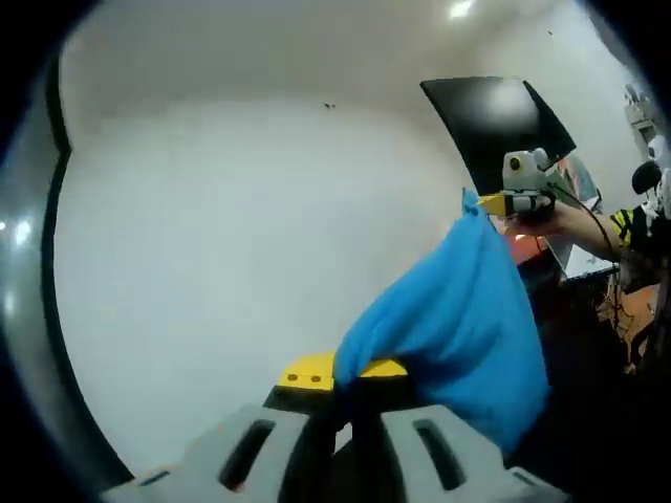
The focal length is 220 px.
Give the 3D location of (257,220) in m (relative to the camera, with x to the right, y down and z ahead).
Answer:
(-0.289, -0.109, 0.740)

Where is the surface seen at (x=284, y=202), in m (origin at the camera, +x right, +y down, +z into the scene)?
(-0.211, -0.187, 0.823)

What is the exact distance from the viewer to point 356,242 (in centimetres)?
90.4

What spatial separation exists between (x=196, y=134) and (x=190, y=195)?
36.6cm

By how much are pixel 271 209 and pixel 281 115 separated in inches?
26.24

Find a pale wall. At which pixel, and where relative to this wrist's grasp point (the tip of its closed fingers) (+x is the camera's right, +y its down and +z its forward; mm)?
(241, 241), offset (-319, -83, 557)

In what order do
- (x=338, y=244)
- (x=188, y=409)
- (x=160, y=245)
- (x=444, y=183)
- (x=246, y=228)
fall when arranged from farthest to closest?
(x=444, y=183) > (x=338, y=244) > (x=246, y=228) > (x=160, y=245) > (x=188, y=409)

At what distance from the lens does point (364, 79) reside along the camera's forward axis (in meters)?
1.35

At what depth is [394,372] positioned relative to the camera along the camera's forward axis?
0.08 metres

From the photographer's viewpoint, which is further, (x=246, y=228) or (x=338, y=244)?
(x=338, y=244)

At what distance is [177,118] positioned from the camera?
2.389ft

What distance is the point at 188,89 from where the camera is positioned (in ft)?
2.51

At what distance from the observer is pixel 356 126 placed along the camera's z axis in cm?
134.5

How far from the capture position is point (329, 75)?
1.20 m

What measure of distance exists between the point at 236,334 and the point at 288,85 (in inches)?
57.62

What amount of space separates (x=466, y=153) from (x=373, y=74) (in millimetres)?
1493

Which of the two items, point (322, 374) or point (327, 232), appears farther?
point (327, 232)

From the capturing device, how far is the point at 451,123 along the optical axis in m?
0.41
